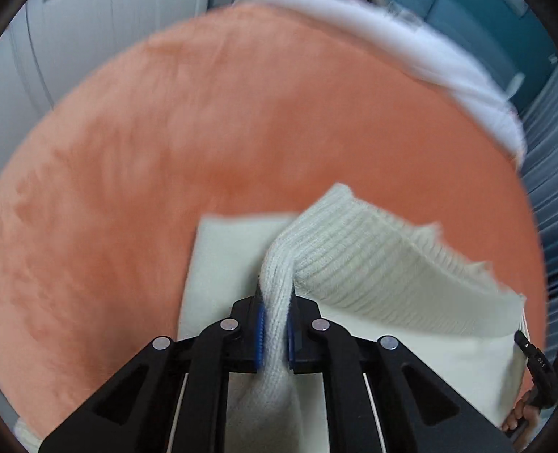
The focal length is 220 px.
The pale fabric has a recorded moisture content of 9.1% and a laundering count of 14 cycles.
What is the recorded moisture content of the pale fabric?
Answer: The recorded moisture content of the pale fabric is 9.1%.
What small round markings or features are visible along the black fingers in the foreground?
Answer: Silver screw-like dots
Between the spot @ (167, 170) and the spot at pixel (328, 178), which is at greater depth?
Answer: The spot at pixel (328, 178)
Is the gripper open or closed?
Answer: Closed
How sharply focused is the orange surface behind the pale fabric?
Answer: Blurred and out of focus
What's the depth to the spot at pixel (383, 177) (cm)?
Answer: 21.7 cm
